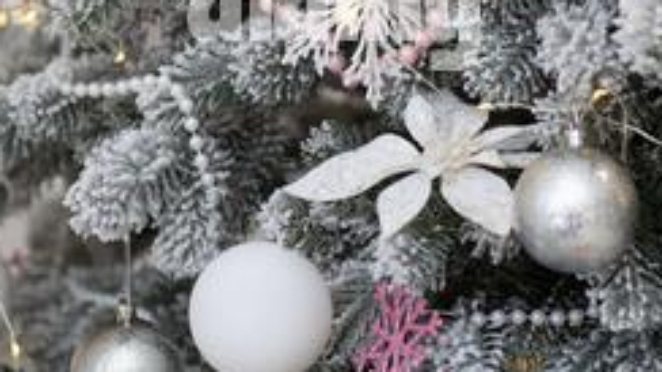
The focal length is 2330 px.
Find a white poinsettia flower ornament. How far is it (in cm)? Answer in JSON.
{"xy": [430, 166], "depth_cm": 131.0}
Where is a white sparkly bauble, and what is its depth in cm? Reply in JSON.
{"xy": [261, 316], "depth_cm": 130.1}
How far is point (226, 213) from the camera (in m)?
1.403
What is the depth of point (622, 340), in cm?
131.4
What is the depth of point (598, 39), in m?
1.240
